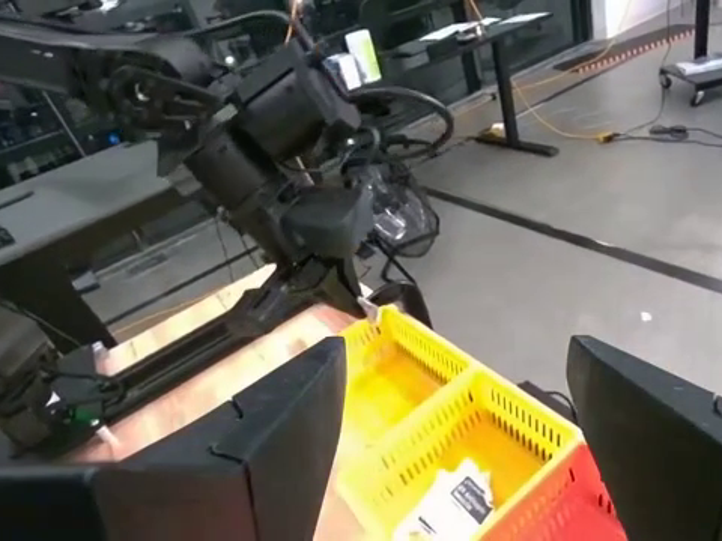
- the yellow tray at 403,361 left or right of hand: left
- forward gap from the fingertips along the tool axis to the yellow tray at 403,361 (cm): 37
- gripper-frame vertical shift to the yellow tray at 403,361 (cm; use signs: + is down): 22
